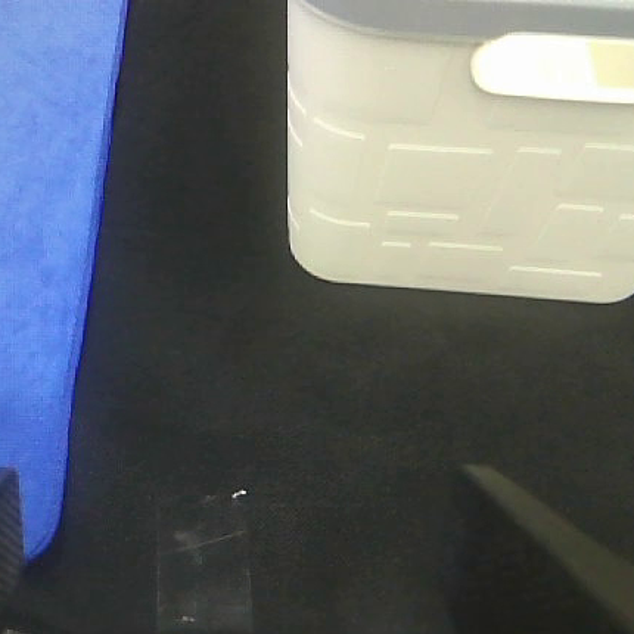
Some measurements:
By how much, and which way, is the white bin seen at (468,193) off to the side of the gripper?
a: left by 0.124 m
b: right by 0.124 m

b

What forward advance puts the fingertips level with the white bin seen at (468,193)?
a: 0.810 m
b: 0.268 m
c: 0.154 m
d: 0.466 m

b

